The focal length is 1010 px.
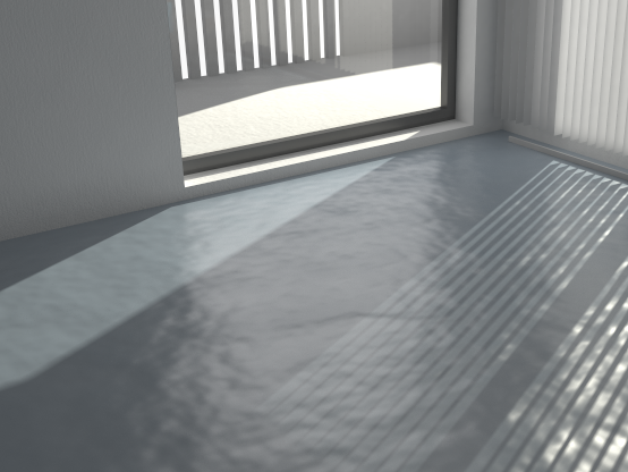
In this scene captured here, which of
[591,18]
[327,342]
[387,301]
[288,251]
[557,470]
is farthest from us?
[591,18]

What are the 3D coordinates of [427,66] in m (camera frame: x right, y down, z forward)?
(1.07, -1.58, 9.47)

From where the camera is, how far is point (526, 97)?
916 centimetres

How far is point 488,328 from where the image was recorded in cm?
581

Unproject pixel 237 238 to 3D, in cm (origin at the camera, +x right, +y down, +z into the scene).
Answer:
(-54, 2, 728)

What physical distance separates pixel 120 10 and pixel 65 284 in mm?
2055

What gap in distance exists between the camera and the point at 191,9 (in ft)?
26.4

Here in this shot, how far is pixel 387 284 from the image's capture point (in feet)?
21.2

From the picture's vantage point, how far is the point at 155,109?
305 inches

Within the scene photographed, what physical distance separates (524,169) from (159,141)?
3.06 m

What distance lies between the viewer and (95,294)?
6.48 metres

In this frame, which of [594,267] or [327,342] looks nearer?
[327,342]

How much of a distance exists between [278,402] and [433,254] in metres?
2.14

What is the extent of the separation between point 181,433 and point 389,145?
4714 millimetres

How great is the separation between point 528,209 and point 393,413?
10.3ft

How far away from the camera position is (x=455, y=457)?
4.59m

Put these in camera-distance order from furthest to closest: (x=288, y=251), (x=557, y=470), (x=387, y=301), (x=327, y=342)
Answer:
1. (x=288, y=251)
2. (x=387, y=301)
3. (x=327, y=342)
4. (x=557, y=470)

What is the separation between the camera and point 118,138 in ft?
25.1

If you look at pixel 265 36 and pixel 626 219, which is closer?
pixel 626 219

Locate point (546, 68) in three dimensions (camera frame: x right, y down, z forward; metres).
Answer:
(2.07, -1.48, 8.91)

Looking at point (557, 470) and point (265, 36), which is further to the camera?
point (265, 36)

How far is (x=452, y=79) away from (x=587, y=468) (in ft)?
18.7

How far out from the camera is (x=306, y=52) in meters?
8.72
